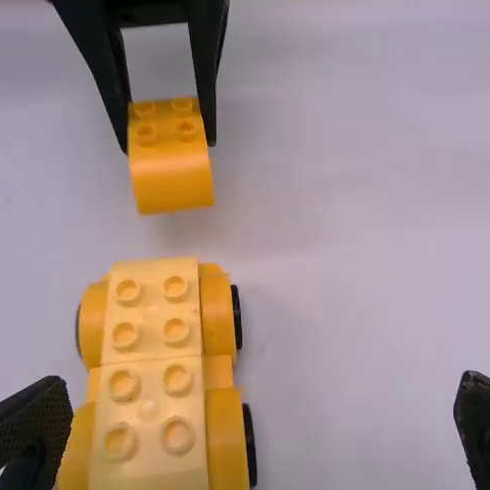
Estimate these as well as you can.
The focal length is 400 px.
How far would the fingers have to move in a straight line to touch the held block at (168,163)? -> 10.1 cm
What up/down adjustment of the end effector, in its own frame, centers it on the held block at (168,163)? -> 3.4 cm up
